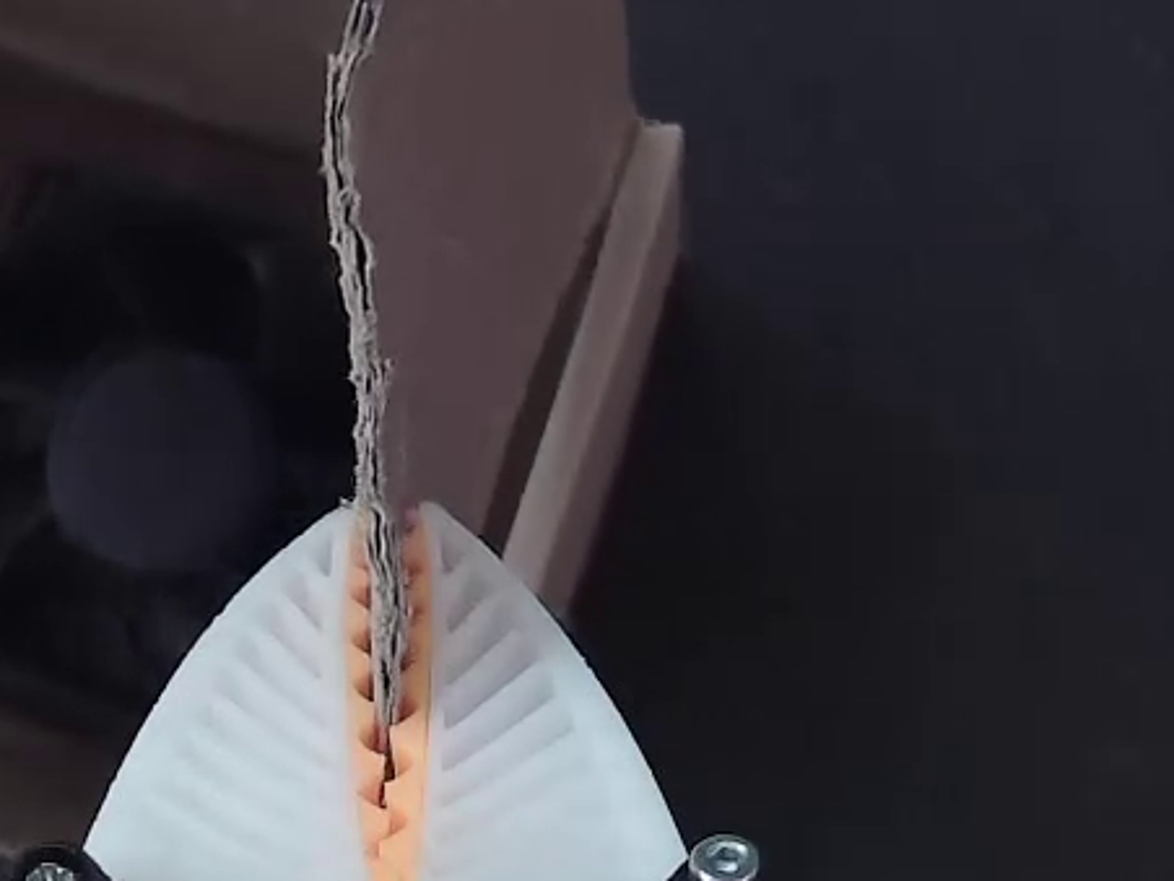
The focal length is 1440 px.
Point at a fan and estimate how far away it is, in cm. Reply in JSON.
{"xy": [141, 427], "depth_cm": 24.6}
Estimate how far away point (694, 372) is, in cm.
26.8
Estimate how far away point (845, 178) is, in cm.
26.8
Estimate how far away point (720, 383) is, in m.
0.267
